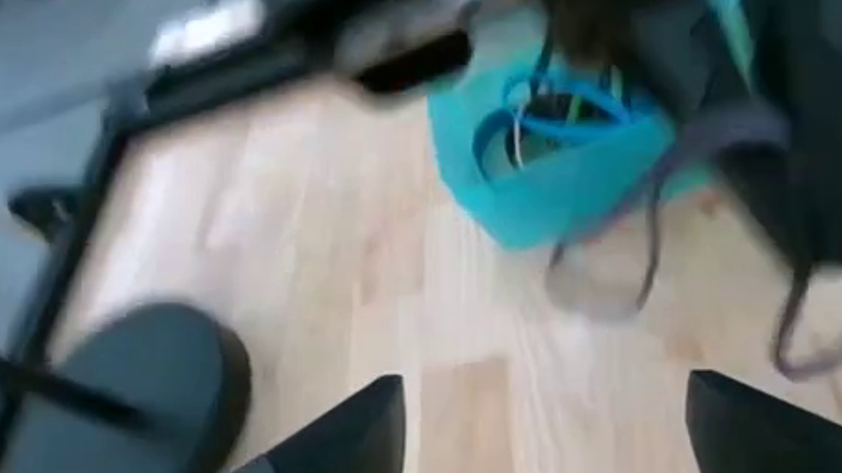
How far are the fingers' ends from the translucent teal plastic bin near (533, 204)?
My estimate: 21.0 cm.

